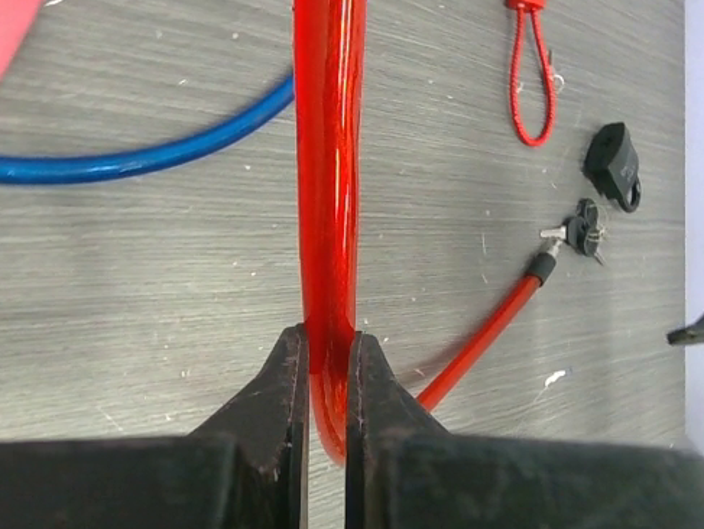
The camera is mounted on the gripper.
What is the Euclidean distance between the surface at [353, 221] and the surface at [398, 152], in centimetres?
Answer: Straight line: 27 cm.
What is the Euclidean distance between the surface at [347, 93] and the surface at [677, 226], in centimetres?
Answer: Straight line: 67 cm.
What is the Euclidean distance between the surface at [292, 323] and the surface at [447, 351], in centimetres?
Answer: Straight line: 14 cm.
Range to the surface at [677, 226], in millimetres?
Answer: Its depth is about 663 mm.
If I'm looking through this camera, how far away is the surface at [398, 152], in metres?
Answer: The surface at [398, 152] sits about 0.38 m away.
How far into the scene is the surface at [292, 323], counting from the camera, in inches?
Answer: Estimated at 13 in.
